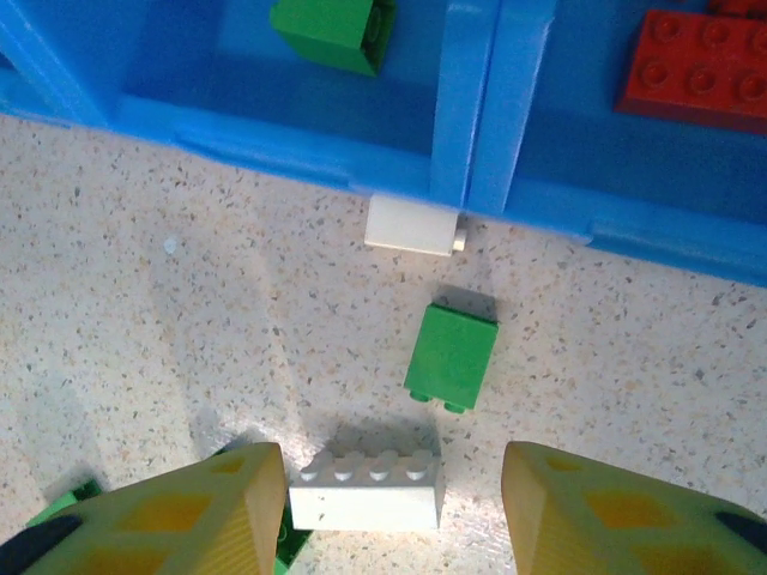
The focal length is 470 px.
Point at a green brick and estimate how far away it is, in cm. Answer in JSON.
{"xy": [342, 35], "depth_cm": 18.1}
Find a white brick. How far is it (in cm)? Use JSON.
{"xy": [390, 491], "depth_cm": 19.2}
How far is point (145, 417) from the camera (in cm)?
25.2
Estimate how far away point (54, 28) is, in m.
0.149
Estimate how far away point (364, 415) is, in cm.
22.6
